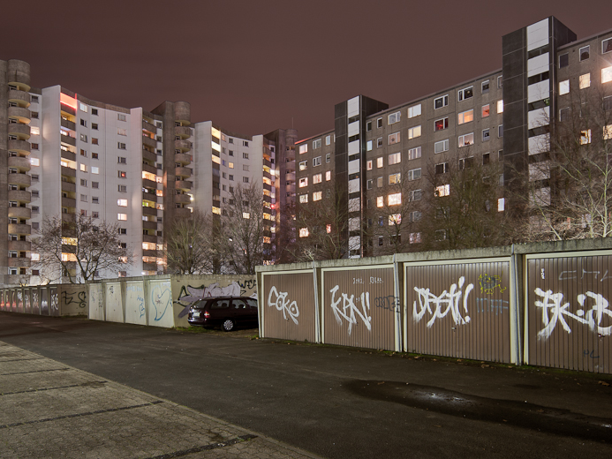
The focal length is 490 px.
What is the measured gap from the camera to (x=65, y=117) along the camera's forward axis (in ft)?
258

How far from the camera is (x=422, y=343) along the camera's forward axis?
494 inches

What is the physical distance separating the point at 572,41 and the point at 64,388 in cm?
5294

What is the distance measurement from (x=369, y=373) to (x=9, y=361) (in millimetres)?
9640

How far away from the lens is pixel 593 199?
23923 millimetres

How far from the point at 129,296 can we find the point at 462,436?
24.7 meters

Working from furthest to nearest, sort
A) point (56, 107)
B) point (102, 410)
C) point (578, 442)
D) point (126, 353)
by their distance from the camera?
point (56, 107)
point (126, 353)
point (102, 410)
point (578, 442)

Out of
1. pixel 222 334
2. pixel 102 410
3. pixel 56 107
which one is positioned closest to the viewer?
pixel 102 410

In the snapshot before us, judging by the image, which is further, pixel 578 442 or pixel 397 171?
pixel 397 171

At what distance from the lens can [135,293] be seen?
2672 centimetres

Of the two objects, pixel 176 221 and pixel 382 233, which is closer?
pixel 382 233

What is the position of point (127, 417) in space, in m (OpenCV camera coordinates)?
(-2.53, 2.65, 6.96)

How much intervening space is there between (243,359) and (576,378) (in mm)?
7462

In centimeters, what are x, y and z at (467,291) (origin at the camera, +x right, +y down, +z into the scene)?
(386, 148, 1163)

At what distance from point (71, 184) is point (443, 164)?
57.8 meters

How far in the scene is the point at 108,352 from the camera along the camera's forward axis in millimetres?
14715

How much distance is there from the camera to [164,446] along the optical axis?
5.65 m

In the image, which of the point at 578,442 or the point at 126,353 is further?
the point at 126,353

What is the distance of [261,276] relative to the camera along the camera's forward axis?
1812 cm

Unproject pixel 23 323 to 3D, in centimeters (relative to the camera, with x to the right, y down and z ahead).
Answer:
(-1777, 590, 3073)

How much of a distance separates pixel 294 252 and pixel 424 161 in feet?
65.9

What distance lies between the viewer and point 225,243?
48474 mm

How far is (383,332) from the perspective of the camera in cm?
1352
